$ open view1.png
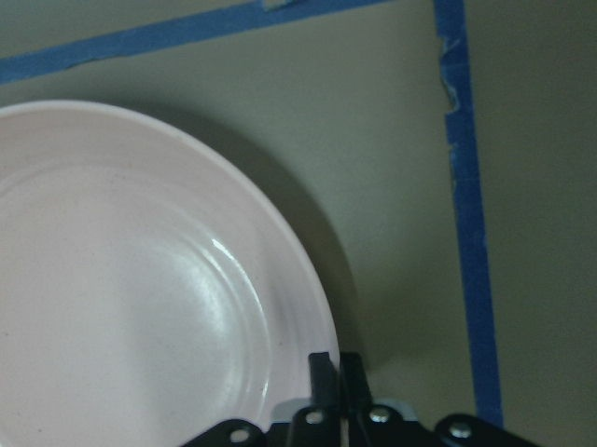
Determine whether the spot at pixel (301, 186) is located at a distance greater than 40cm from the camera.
No.
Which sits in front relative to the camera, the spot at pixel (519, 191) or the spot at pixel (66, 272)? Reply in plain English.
The spot at pixel (519, 191) sits closer.
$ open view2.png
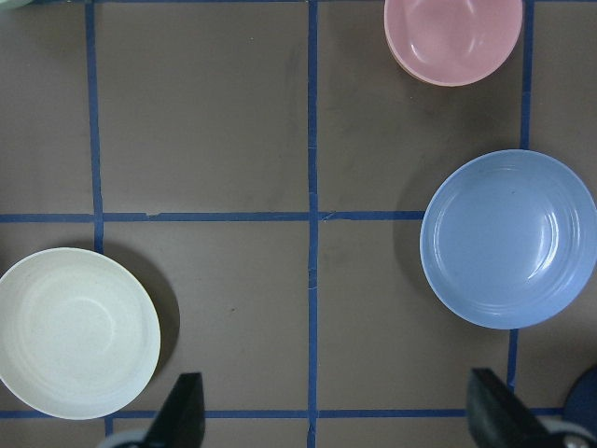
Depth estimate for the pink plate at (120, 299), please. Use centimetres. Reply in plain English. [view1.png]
The camera is 18.4cm from the pink plate at (120, 299).
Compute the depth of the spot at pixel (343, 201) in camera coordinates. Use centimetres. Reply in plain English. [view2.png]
Around 49.7cm.
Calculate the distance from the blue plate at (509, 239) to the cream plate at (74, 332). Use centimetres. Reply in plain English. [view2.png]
I get 51.6cm.
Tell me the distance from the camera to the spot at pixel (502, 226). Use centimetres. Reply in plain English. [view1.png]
Roughly 16.0cm from the viewpoint.
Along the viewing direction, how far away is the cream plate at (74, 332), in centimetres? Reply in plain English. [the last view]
Close to 50.9cm.
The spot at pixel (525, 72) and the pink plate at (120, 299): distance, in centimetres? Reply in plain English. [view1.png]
About 18.0cm.
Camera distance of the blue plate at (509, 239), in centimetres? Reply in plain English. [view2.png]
That's 49.8cm.
